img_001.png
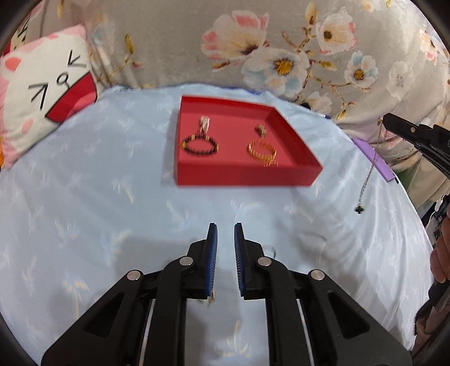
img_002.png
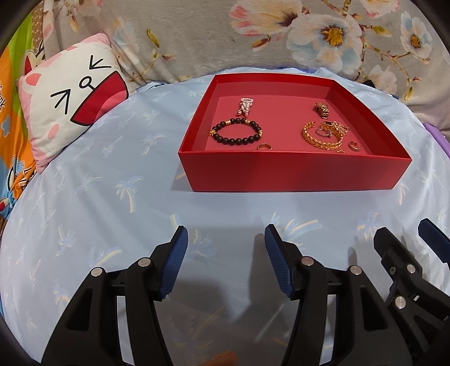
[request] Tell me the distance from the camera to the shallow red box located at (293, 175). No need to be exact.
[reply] Around 13 cm.
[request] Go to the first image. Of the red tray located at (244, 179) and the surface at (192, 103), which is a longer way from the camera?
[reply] The surface at (192, 103).
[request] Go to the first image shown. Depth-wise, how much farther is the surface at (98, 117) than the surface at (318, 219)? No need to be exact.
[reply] Around 6 cm.
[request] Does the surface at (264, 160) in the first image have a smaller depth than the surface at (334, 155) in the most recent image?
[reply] No.
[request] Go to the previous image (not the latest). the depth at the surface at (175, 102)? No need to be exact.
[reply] Around 40 cm.
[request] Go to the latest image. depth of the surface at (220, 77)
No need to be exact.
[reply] Around 28 cm.
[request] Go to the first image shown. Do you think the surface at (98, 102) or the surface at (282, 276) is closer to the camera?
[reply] The surface at (282, 276).
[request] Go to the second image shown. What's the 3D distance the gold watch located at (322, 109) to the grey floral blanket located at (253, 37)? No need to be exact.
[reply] Around 27 cm.
